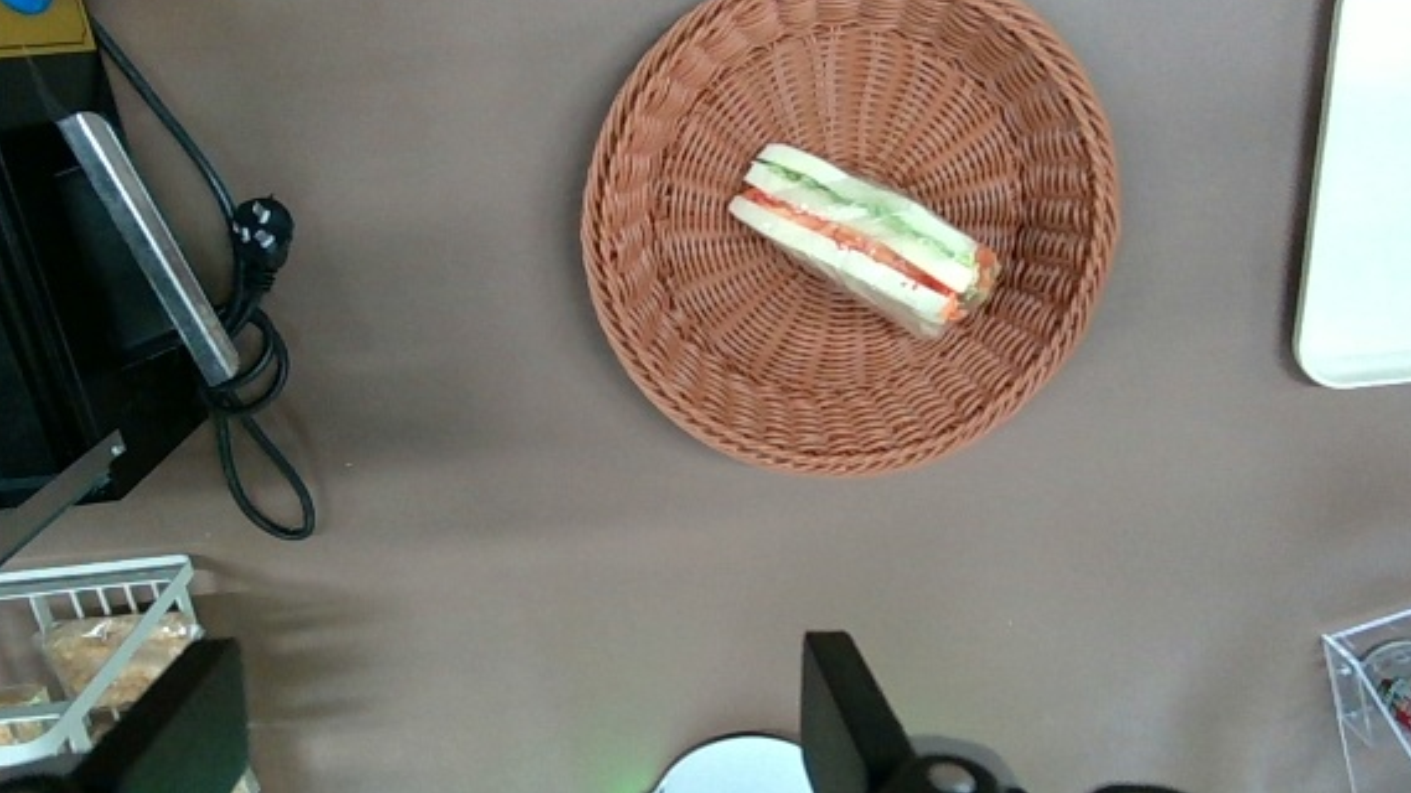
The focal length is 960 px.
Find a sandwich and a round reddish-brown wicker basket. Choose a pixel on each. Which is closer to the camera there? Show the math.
Sandwich: pixel (866, 241), depth ≈ 49.2 cm
Round reddish-brown wicker basket: pixel (688, 320), depth ≈ 58.8 cm
Compare the depths: 49.2 < 58.8
Closer to the camera: sandwich
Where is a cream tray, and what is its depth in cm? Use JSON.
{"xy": [1362, 169], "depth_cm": 56.5}
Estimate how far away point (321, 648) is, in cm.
68.7
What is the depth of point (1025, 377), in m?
0.558
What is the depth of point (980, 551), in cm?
65.6
